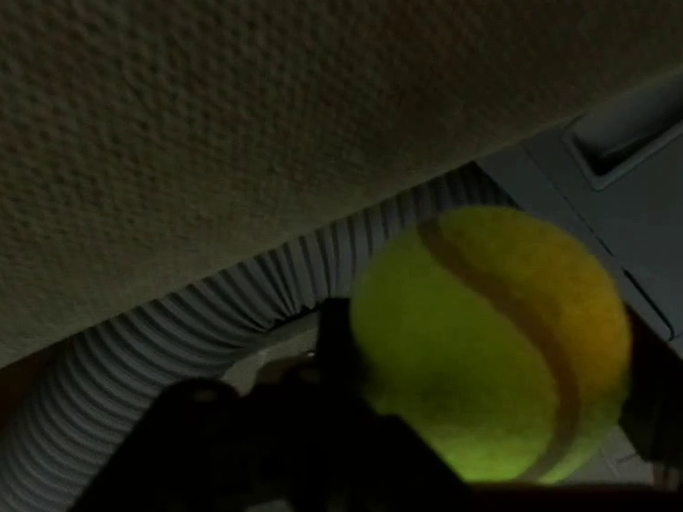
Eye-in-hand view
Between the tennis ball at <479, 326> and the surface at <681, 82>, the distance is 34 cm.
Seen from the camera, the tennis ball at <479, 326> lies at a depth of 13 cm.
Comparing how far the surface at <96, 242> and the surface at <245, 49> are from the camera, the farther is the surface at <96, 242>.
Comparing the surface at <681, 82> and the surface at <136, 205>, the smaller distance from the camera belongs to the surface at <136, 205>.
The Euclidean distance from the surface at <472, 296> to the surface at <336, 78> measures 5 cm.
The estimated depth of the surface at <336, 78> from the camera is 13 cm.
